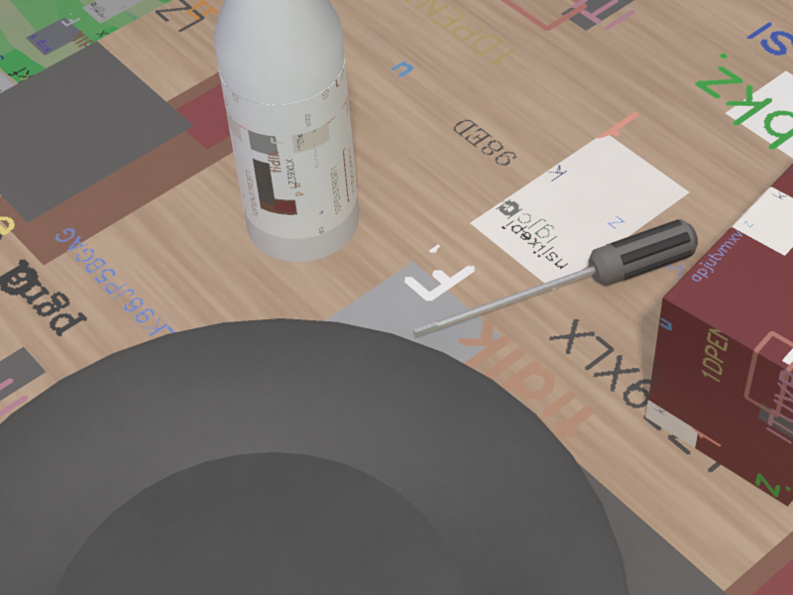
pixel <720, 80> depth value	72.0 cm
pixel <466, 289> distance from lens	64.4 cm
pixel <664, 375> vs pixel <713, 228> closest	Pixel <664, 375>
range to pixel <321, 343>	60.8 cm
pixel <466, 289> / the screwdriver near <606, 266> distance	6.0 cm
